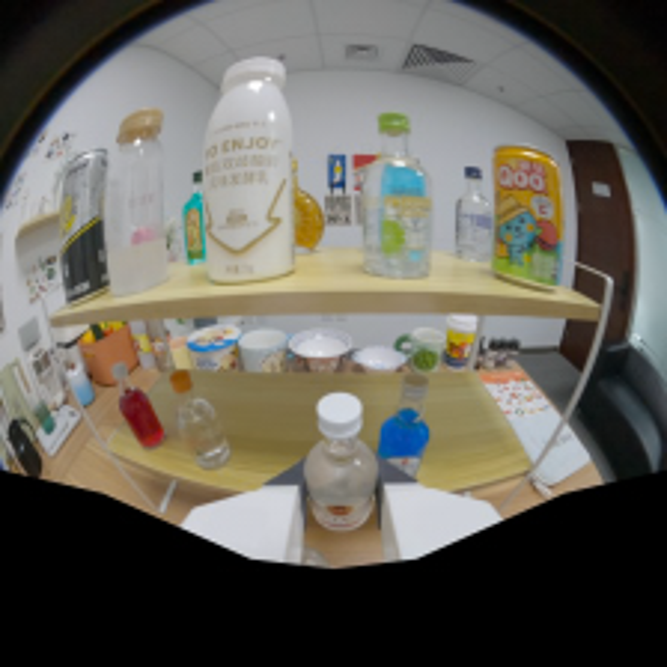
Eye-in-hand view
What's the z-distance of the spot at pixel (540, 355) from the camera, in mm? 2066 mm
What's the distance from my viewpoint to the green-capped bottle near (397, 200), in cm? 11.3 cm
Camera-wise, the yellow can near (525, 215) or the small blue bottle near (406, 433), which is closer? the yellow can
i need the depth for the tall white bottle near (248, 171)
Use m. 0.103 m
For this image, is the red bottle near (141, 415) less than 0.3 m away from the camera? yes
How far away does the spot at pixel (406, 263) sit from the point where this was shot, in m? 0.125 m
